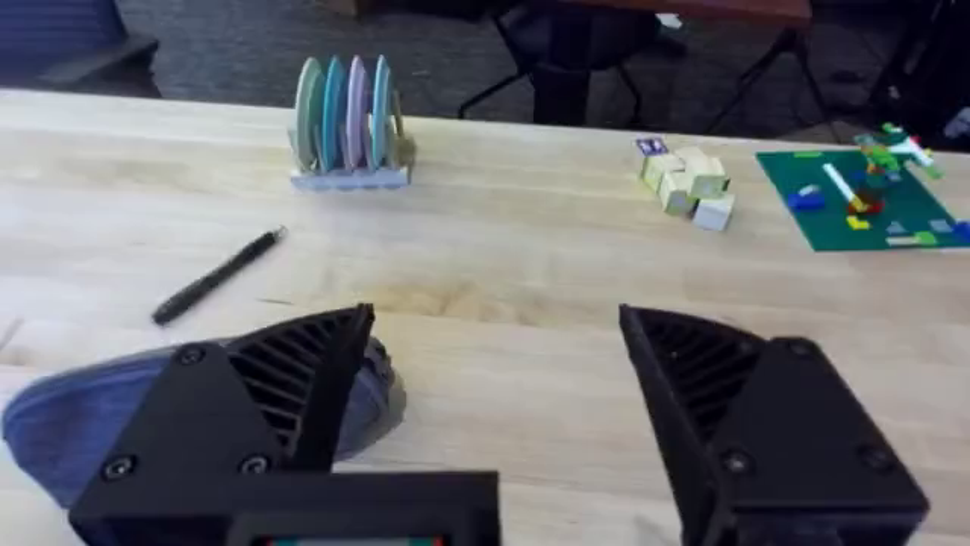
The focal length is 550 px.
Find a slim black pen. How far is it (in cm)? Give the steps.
Pixel: (193, 293)
Edges: (153, 320), (286, 229)
Size in pixels = √((286 − 153)² + (320 − 229)²) = 161 px
Physical size ≈ 14.4 cm
Distance from the camera = focal length × physical size ÷ size in pixels = 550 × 14.4 ÷ 161 = 49.2 cm
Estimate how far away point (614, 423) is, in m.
0.417
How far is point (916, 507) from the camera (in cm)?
9.7
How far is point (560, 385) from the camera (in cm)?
44.0
